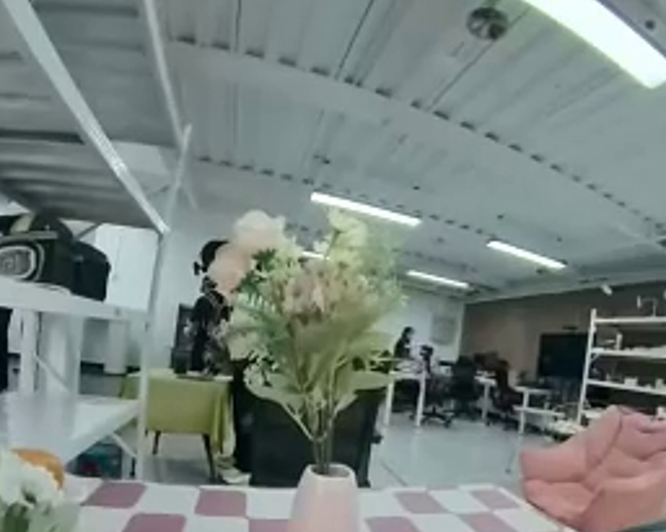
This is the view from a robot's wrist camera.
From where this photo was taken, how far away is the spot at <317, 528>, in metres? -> 0.24 m
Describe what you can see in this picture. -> A pale vase of flowers stands on a checkered surface in a large workspace, with white shelves, desks and chairs behind it and a pink, crumpled-looking object on the right.
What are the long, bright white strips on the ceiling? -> They are ceiling lights.
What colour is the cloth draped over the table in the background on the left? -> The cloth is yellowish green.
